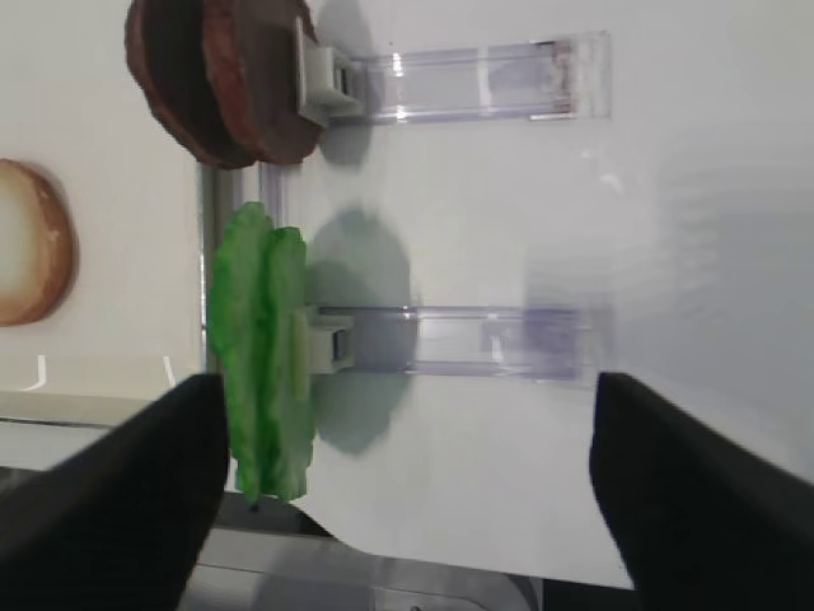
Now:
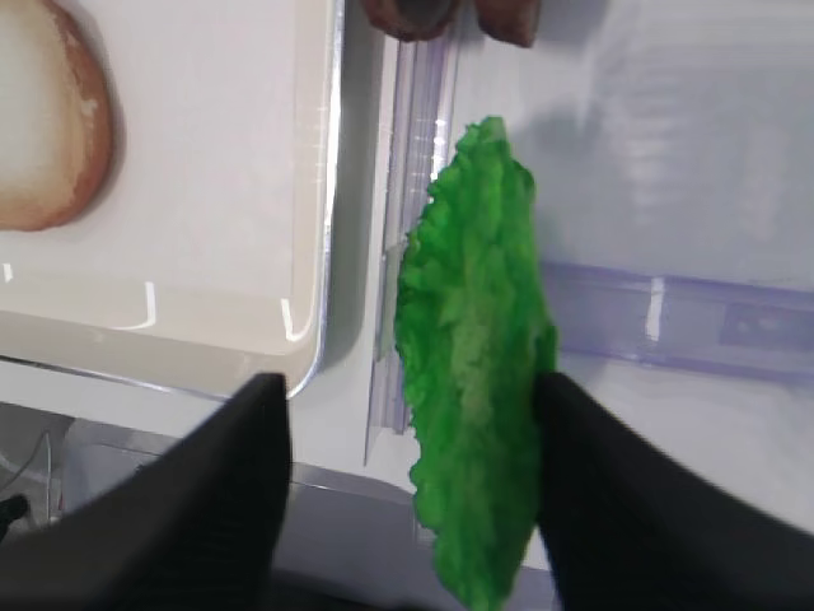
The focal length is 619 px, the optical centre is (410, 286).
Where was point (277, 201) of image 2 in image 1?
[179, 287]
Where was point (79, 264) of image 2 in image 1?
[47, 348]
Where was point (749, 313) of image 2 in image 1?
[493, 328]
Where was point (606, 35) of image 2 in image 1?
[372, 158]
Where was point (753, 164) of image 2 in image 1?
[474, 227]
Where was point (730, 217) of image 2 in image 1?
[467, 263]
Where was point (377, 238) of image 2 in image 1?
hidden
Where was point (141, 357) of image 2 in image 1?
[85, 409]
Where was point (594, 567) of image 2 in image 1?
on the gripper
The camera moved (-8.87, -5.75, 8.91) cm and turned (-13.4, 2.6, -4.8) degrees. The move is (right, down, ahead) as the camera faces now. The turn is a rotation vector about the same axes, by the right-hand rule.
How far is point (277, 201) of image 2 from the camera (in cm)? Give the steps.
Same point in image 1: (179, 287)
Lens distortion: small
Corrected for the turn = (179, 287) rotated by (13.4, -2.6, 4.8) degrees = (145, 116)
Parallax in x = 145 - 277 = -132 px
Pixels from centre = 145 - 410 = -265 px
Depth = (focal length × move right - pixels from centre × move ahead) / parallax = (619 × (-8.87) - (-265) × 8.91) / (-132) = (-5490.53 - (-2361.15)) / (-132) = -3129.38 / (-132) = 23.7 cm
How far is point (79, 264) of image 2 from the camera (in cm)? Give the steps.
Same point in image 1: (47, 348)
Lens distortion: small
Corrected for the turn = (47, 348) rotated by (13.4, -2.6, 4.8) degrees = (6, 169)
Parallax in y = 169 - 264 = -95 px
Pixels from centre = 169 - 286 = -117 px
Depth = (focal length × move down - pixels from centre × move ahead) / parallax = (619 × (-5.75) - (-117) × 8.91) / (-95) = (-3559.25 - (-1042.47)) / (-95) = -2516.78 / (-95) = 26.5 cm
